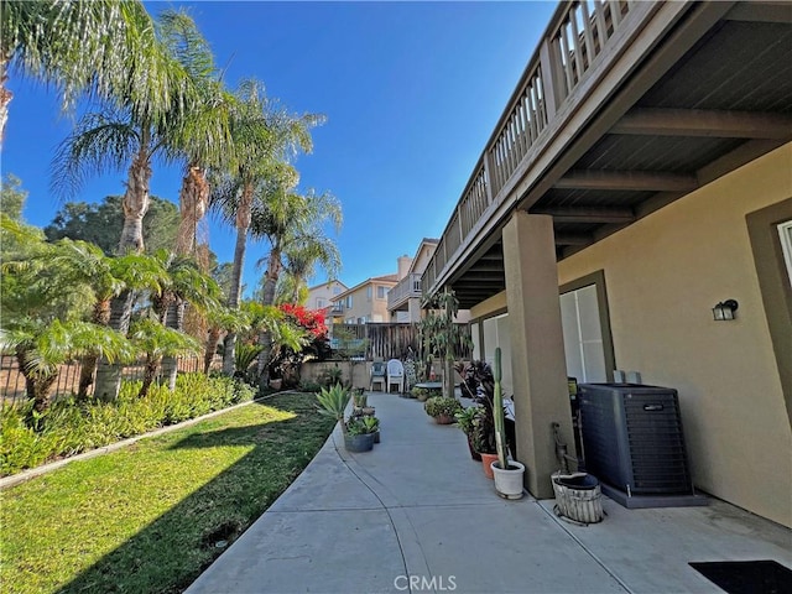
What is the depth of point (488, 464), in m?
4.03
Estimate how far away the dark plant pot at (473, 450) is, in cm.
462.1
